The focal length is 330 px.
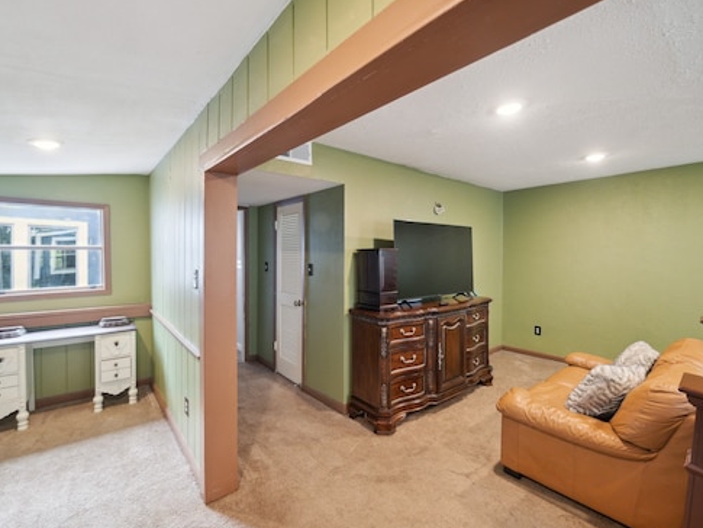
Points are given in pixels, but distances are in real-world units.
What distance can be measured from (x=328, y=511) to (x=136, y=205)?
338cm

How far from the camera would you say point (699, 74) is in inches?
65.7

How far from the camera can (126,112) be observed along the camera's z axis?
5.98ft

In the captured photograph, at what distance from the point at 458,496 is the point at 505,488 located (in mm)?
323

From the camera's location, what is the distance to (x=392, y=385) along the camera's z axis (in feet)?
9.07

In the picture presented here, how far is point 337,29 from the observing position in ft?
2.96

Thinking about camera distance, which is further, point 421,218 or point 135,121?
point 421,218

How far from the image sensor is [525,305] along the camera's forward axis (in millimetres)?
4725

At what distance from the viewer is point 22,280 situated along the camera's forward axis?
10.2 ft

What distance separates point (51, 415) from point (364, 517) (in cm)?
295

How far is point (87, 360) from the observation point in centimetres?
331

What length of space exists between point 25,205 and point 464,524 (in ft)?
14.1

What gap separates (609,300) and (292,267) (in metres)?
3.71

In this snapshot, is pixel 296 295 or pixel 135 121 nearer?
pixel 135 121

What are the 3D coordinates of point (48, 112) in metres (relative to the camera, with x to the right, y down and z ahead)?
(-1.58, -0.79, 1.69)

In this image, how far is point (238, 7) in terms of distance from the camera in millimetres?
1114

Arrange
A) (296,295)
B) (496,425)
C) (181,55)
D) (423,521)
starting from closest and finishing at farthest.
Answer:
1. (181,55)
2. (423,521)
3. (496,425)
4. (296,295)

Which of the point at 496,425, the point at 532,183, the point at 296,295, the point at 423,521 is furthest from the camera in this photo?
the point at 532,183

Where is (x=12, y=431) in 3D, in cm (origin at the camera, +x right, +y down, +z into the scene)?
(-276, 135, 270)

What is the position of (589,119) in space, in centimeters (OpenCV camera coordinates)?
(158, -97, 224)

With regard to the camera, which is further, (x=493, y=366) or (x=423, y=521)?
(x=493, y=366)

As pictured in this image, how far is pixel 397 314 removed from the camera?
2772mm

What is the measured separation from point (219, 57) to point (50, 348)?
3324 millimetres
